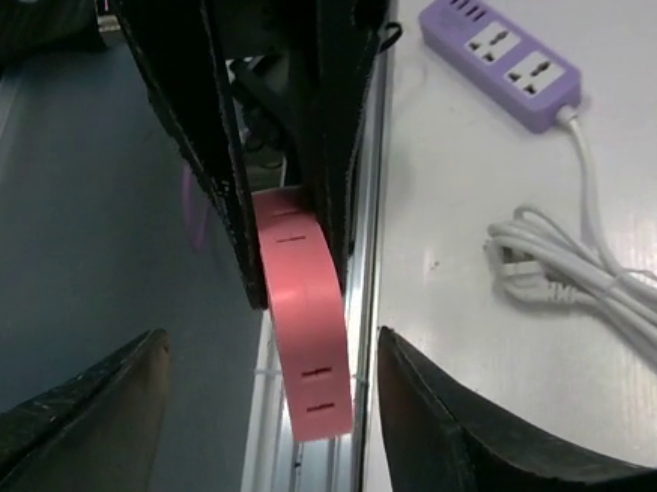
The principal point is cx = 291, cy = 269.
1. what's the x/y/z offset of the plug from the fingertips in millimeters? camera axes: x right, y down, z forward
(167, -16, 261)
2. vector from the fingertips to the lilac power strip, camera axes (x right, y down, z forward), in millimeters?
(180, -191, 334)
